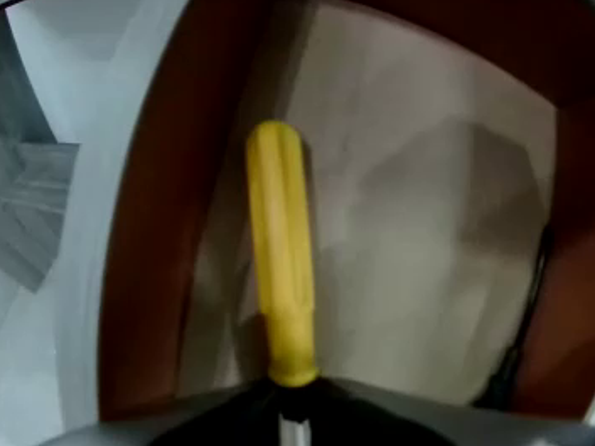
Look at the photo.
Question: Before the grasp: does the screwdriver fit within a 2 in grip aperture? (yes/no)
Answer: Yes.

